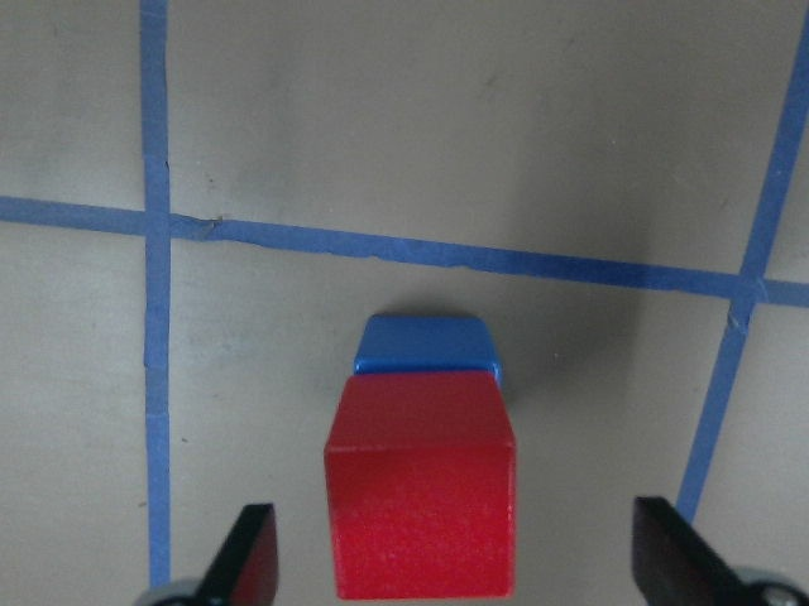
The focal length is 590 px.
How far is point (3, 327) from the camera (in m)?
0.245
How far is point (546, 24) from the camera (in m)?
0.209
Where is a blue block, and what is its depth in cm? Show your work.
Position in the image: (400, 344)
Edges: (361, 342), (494, 351)
Apparent size = √((494 − 361)² + (351 − 342)²) = 133 px
Physical size ≈ 4.8 cm
Depth = focal length × physical size ÷ apparent size = 590 × 4.8 ÷ 133 = 21.3 cm
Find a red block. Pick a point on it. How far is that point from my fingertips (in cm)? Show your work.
Where the fingertips would meet: pixel (450, 514), depth ≈ 16.0 cm
Red block: pixel (420, 447), depth ≈ 15.3 cm
Forward = object depth − fingertip depth = 15.3 − 16.0 = -0.7 cm
Right of the fingertips ≈ -0.8 cm
Down from the fingertips ≈ -2.0 cm
Total distance = √(forward² + right² + down²) = √((-0.7)² + (-0.8)² + (-2.0)²) = 2.3 cm
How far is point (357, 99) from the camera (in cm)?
21.7
